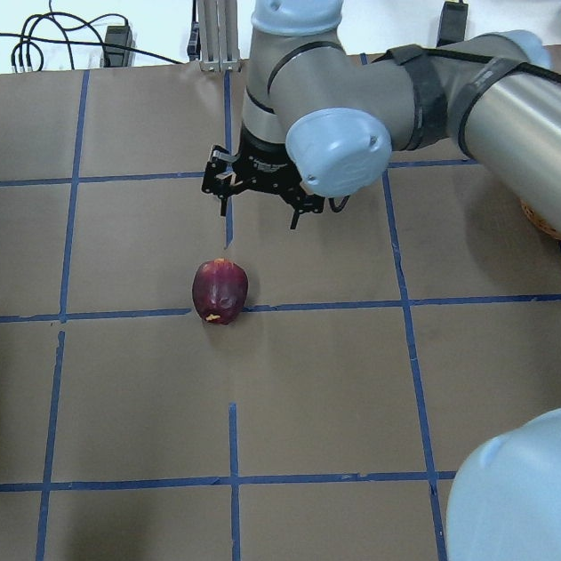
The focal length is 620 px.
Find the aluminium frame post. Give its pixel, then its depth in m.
(218, 20), 0.976 m
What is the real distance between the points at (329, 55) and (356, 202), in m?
0.450
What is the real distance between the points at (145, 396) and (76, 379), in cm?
10.2
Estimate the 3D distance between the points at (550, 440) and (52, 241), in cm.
82.3
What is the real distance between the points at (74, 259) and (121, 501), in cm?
36.9
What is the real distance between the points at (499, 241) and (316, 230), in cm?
26.3
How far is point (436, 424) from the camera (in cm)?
80.2
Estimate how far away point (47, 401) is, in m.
0.840
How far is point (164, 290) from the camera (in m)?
0.904
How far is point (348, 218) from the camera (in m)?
0.938
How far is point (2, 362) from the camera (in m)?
0.868
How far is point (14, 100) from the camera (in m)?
1.079
